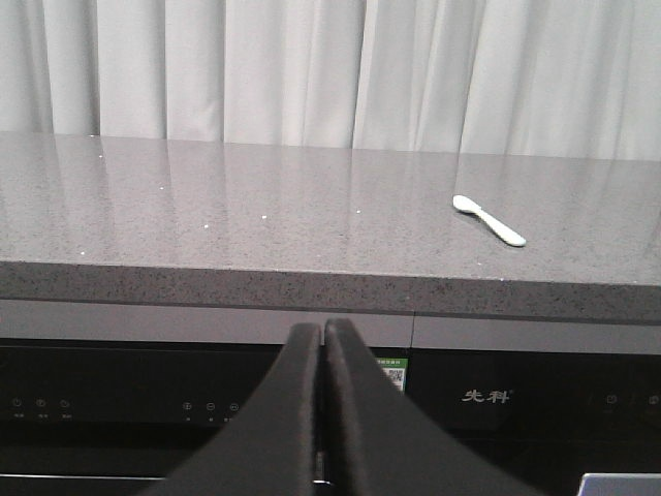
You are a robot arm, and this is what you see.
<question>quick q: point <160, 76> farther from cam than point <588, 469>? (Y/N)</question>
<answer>Y</answer>
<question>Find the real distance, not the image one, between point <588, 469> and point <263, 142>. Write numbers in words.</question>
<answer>eighty centimetres</answer>
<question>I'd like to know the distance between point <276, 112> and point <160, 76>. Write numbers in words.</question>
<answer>twenty-four centimetres</answer>
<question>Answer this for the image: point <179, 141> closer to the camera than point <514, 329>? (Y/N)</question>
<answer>N</answer>
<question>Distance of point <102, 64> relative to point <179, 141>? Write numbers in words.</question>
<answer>twenty-one centimetres</answer>
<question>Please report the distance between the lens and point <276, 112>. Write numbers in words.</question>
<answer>one hundred eight centimetres</answer>
